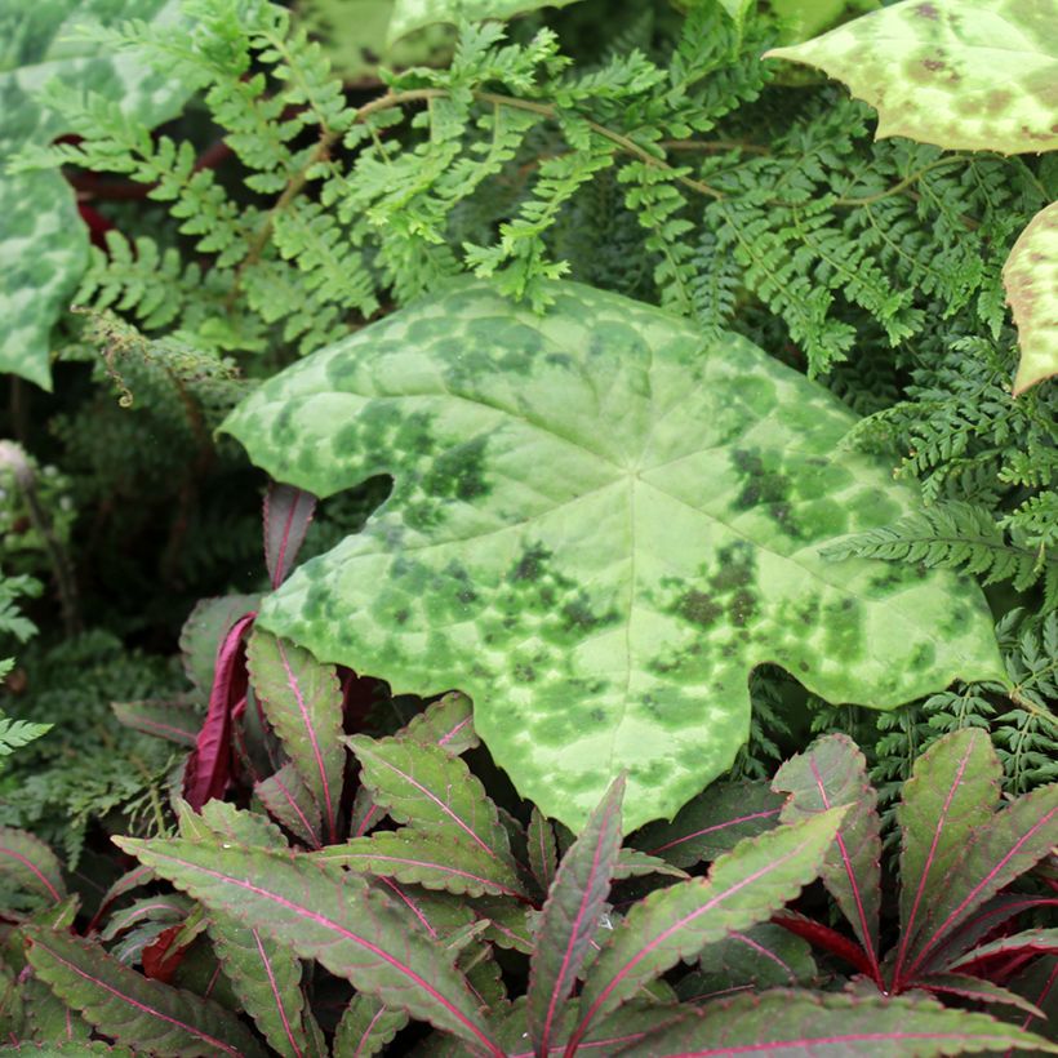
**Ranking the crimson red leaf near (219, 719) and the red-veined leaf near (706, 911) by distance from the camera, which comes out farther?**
crimson red leaf

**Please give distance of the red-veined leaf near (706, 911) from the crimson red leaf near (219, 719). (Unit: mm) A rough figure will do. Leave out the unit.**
233

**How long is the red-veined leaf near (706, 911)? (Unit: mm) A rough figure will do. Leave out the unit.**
115

